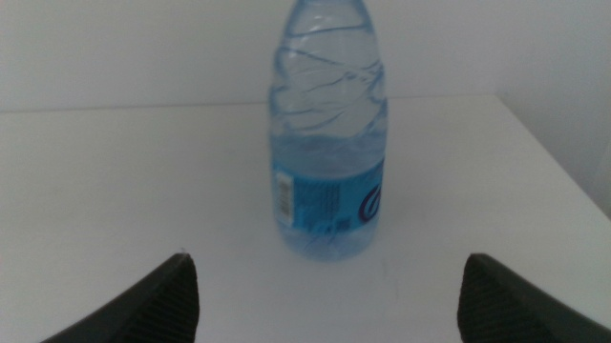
the spot at [414, 195] ↔ the spot at [238, 65] distance (centimeters): 22.4
the spot at [528, 328] distance to camera (centimeters): 8.6
proximity winner the spot at [414, 195] vs the spot at [271, 287]: spot at [271, 287]
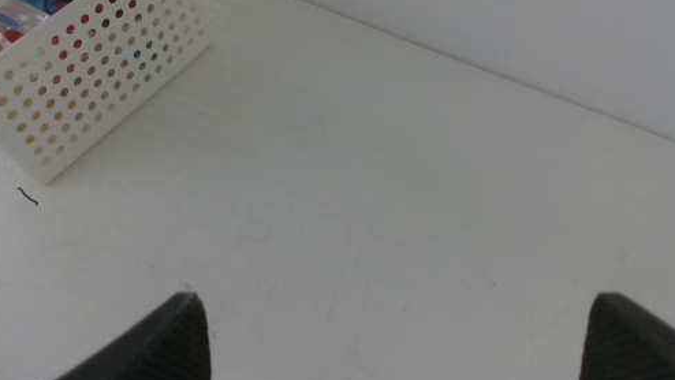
the spot at [241, 306] ↔ the spot at [297, 95] distance (centimeters): 22.9
the spot at [52, 330] distance to camera (centimeters): 49.4
proximity winner the spot at [297, 95] vs the spot at [241, 306]: spot at [241, 306]
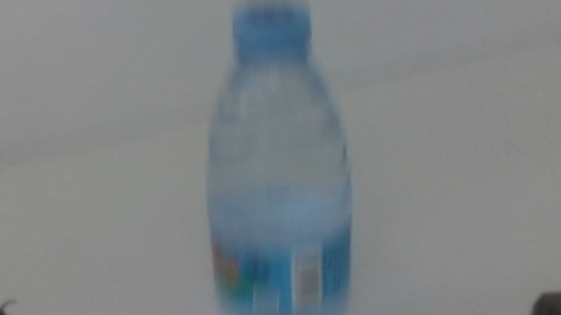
the spot at [178, 130] ↔ the spot at [554, 204] distance (centimeters): 26.0
the spot at [215, 32] distance to camera (centimeters): 58.3
proximity winner the spot at [556, 257] vs the spot at [521, 127]: spot at [556, 257]
